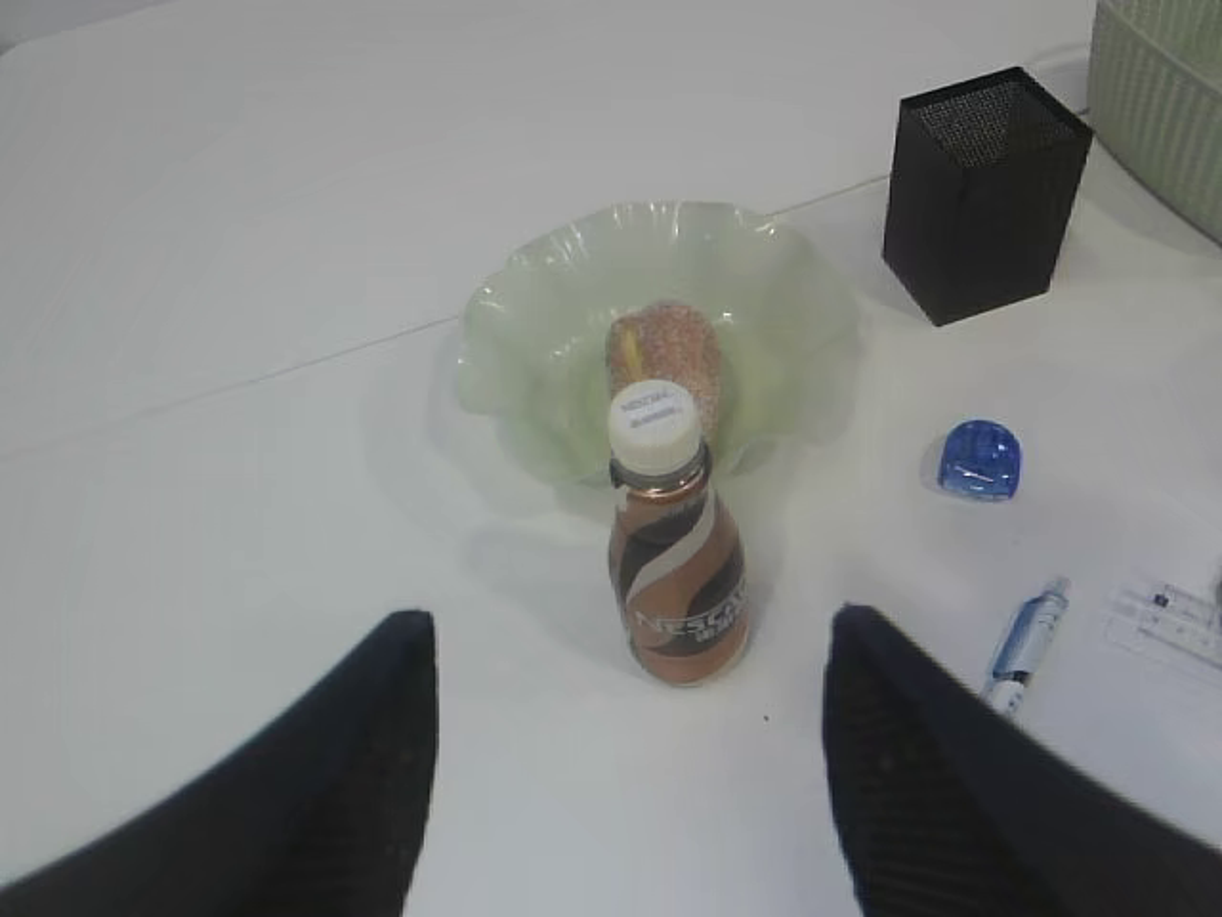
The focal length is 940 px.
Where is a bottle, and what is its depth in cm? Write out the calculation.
Position in the image: (676, 549)
Edges: (609, 547), (730, 517)
Size in pixels = sqrt((730 - 609)**2 + (547 - 517)**2) = 125 px
Actual size ~ 4.8 cm
Distance from the camera = focal length * actual size / size in pixels = 940 * 4.8 / 125 = 36.1 cm
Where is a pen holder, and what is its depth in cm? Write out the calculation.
Position in the image: (995, 211)
Edges: (971, 314), (1002, 72)
Size in pixels = sqrt((1002 - 971)**2 + (314 - 72)**2) = 244 px
Actual size ~ 13.2 cm
Distance from the camera = focal length * actual size / size in pixels = 940 * 13.2 / 244 = 50.9 cm
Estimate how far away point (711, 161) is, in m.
0.68
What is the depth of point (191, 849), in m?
0.07
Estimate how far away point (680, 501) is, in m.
0.33
